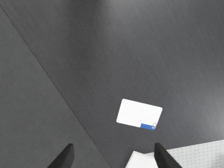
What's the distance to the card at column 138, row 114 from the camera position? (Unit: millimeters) About 278 millimetres.
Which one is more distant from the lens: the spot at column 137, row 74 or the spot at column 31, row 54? The spot at column 31, row 54.
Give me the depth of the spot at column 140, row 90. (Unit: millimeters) About 267 millimetres.
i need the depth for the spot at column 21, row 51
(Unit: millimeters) About 1024 millimetres.
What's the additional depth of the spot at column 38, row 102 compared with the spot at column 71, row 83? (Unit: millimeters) About 849 millimetres.
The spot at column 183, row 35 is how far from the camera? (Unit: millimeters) About 243 millimetres.
